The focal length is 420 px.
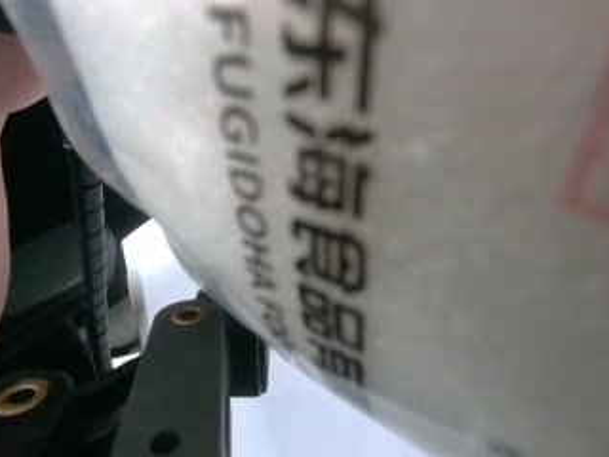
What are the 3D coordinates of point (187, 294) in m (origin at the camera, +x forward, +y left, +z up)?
(0.332, 0.094, -0.053)

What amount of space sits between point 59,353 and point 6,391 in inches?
10.03

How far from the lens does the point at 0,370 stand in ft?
0.868

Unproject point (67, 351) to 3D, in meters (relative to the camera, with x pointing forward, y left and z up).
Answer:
(0.287, 0.167, -0.087)

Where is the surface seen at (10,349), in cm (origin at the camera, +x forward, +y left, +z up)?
(25.6, 18.5, -7.6)

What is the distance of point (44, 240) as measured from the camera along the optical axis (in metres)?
0.308

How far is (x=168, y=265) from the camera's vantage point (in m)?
0.367

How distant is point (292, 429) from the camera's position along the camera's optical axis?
222mm

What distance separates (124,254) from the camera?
0.413 metres

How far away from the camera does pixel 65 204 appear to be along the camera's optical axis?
33.4cm

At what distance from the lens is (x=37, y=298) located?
25.6cm

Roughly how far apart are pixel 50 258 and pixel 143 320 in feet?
0.302

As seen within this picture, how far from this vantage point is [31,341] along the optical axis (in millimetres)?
265

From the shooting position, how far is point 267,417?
232 mm
